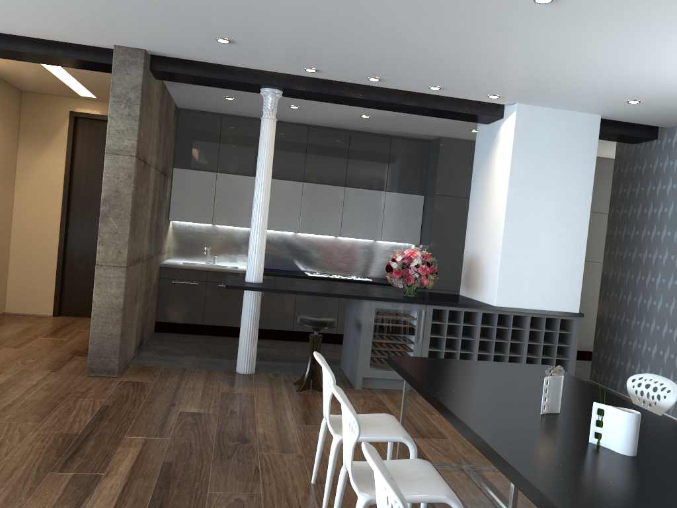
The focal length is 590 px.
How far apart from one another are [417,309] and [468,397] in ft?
9.26

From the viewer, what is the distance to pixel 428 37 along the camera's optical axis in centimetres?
425

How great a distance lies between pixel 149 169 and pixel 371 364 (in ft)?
9.96

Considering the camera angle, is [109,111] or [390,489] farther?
[109,111]

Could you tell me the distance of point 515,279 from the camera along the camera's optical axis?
5986 millimetres

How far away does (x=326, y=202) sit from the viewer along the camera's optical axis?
8325mm

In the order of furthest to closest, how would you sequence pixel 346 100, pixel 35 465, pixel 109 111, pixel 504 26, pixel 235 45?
1. pixel 346 100
2. pixel 109 111
3. pixel 235 45
4. pixel 504 26
5. pixel 35 465

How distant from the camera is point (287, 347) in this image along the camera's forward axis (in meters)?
7.51

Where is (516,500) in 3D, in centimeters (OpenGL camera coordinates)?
(71, -99, -235)

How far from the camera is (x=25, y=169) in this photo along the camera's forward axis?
7.88 meters

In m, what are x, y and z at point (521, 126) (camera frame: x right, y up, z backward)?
(1.85, 1.29, -5.91)

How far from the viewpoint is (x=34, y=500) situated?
119 inches

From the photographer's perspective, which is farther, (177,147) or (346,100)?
(177,147)

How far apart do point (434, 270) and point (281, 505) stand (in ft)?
11.2

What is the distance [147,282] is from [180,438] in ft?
9.73

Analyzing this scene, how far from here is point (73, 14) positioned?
453 cm

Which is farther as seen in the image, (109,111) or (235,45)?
(109,111)

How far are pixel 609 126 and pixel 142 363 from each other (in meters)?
5.57

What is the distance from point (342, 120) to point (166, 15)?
3.58m

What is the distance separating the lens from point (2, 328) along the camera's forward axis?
275 inches

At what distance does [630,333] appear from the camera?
261 inches

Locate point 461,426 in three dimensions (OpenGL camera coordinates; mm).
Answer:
(556, -776, -2642)

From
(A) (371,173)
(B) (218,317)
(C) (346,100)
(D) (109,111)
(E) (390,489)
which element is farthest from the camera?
(A) (371,173)
